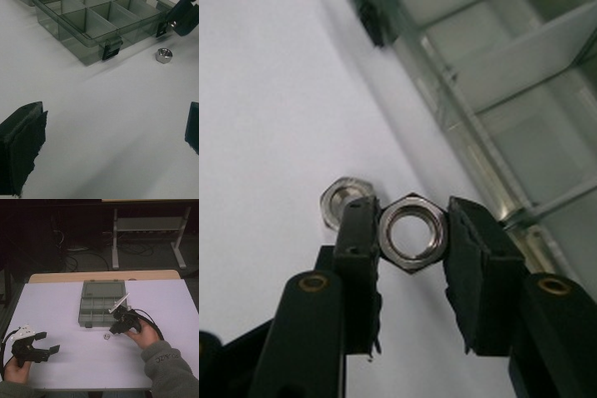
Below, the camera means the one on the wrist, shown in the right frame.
Input: How far back from the lens is the silver hex nut near (410, 233)?
Output: 13.0 cm
Input: Which has the lower depth value, the spot at (388, 352) or the spot at (237, 73)?
Output: the spot at (388, 352)
Input: In this image, is the spot at (204, 70) over 40 cm away from the camera?
Output: nope
Input: Compute the depth of the spot at (329, 203) in camera coordinates.
Output: 13.3 cm
